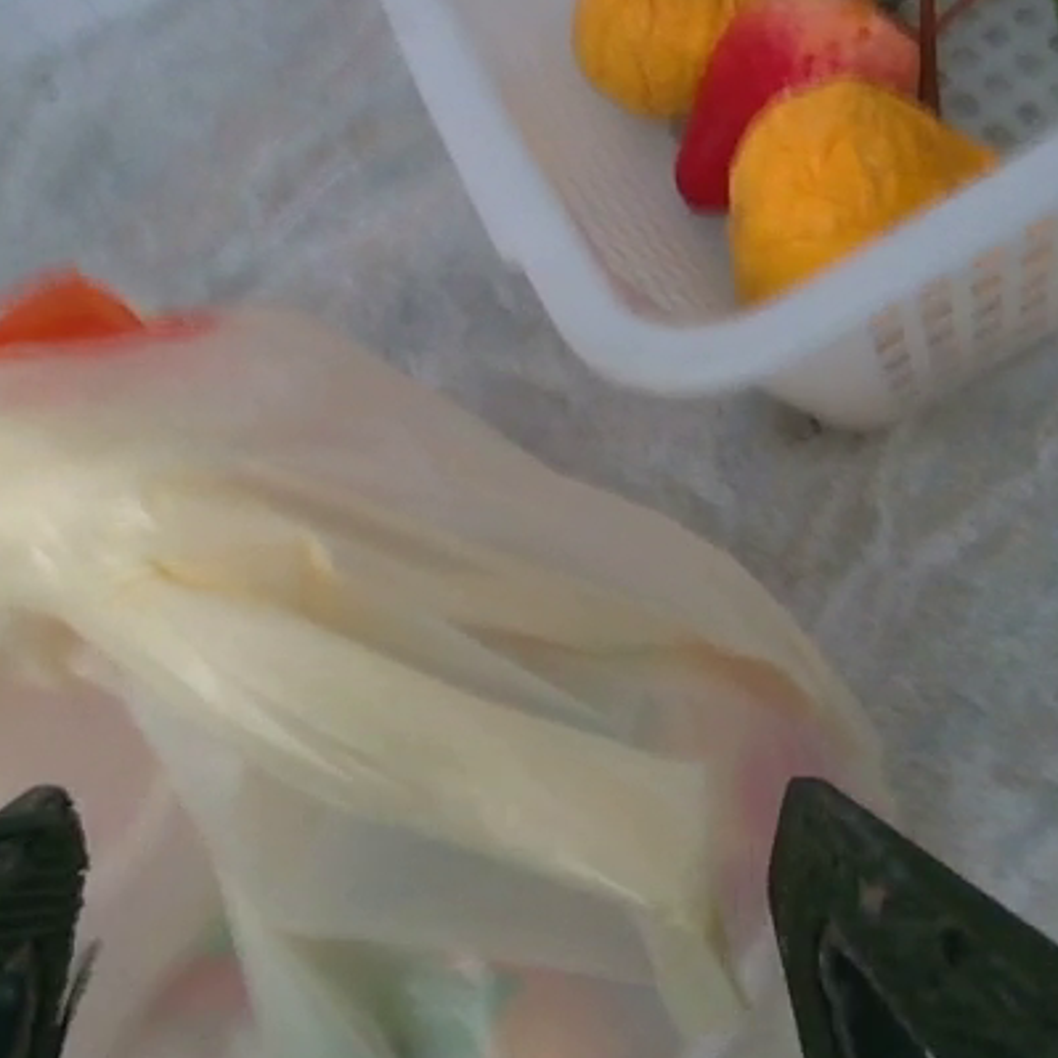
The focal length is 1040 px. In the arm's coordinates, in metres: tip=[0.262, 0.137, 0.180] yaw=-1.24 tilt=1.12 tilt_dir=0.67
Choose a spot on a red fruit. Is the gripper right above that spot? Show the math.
Red fruit: at (815, 27)
Where the gripper would land: (896, 989)
Gap right in the image ~ 0.045 m, ignoring height (the point only appears left of the landing spot because of the viewpoint)
Gap up in the image ~ 0.227 m
Image right, in the arm's axes = (cos(yaw), sin(yaw)) = (cos(-1.24), sin(-1.24)) = (0.325, -0.946)
Image up, in the arm's axes = (-sin(yaw), cos(yaw)) = (0.946, 0.325)
Move = gap right * image right + gap up * image up = 0.045 * (0.325, -0.946) + 0.227 * (0.946, 0.325) = (0.229, 0.031) m
Goal = tip + move = (0.262, 0.137) + (0.229, 0.031) = (0.491, 0.168) m
Length of the move = sqrt(0.229**2 + 0.031**2) = 0.231 m
Lined up (within 0.02 m)? 0.231 >= 0.02, so no
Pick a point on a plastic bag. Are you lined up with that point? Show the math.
Plastic bag: at (385, 698)
Where the gripper would land: (896, 989)
Gap right in the image ~ -0.020 m
Gap up in the image ~ 0.024 m
Image right, in the arm's axes = (cos(yaw), sin(yaw)) = (cos(-1.24), sin(-1.24)) = (0.325, -0.946)
Image up, in the arm's axes = (-sin(yaw), cos(yaw)) = (0.946, 0.325)
Move = gap right * image right + gap up * image up = -0.020 * (0.325, -0.946) + 0.024 * (0.946, 0.325) = (0.016, 0.027) m
Goal = tip + move = (0.262, 0.137) + (0.016, 0.027) = (0.278, 0.164) m
Length of the move = sqrt(0.016**2 + 0.027**2) = 0.031 m
Lined up (within 0.02 m)? 0.031 >= 0.02, so no
